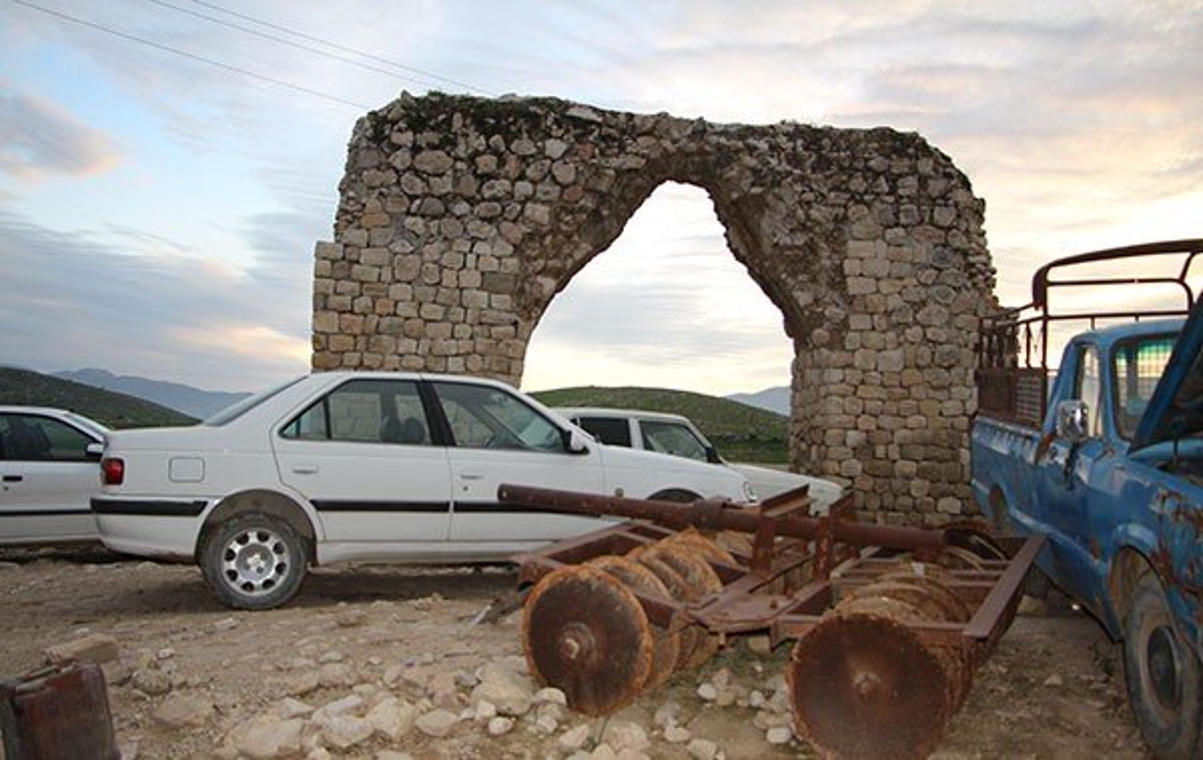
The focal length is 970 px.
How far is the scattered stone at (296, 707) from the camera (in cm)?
415.6
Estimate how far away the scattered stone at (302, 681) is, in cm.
441.6
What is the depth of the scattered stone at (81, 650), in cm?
467.2
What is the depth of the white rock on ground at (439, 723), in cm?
403.9
